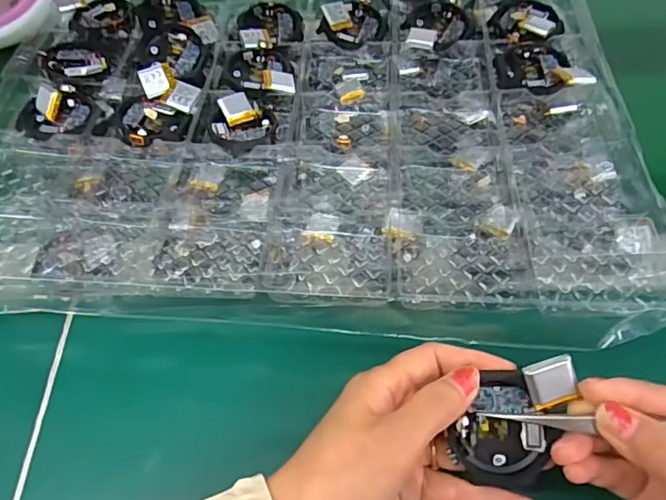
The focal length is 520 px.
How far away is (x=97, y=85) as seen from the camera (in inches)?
15.54

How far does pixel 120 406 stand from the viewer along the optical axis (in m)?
0.297

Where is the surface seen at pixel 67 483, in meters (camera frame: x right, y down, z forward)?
(-0.141, 0.124, 0.275)

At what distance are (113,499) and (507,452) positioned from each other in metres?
0.204

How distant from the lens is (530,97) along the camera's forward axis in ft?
1.220

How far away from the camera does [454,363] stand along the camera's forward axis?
0.257 meters

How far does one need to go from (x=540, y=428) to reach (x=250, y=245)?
0.178 metres

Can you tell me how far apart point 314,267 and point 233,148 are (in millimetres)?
111

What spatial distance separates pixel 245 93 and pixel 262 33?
70 millimetres

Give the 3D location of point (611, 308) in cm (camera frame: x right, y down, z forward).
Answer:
(14.0, 2.9, 26.8)

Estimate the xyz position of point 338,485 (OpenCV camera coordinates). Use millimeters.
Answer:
(2, 97, 216)

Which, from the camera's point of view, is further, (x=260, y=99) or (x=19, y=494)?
(x=260, y=99)

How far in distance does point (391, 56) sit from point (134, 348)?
0.292 metres

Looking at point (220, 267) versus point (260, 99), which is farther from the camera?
point (260, 99)

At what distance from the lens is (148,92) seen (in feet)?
1.237

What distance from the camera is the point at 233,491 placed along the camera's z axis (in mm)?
228

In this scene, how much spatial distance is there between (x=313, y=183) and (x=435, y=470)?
183mm

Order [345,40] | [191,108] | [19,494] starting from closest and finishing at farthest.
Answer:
1. [19,494]
2. [191,108]
3. [345,40]

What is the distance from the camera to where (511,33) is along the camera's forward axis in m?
0.415

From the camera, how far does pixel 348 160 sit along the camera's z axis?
353 mm

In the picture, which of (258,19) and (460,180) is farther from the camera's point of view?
(258,19)

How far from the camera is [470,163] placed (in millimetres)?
342

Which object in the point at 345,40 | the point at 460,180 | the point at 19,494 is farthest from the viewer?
the point at 345,40
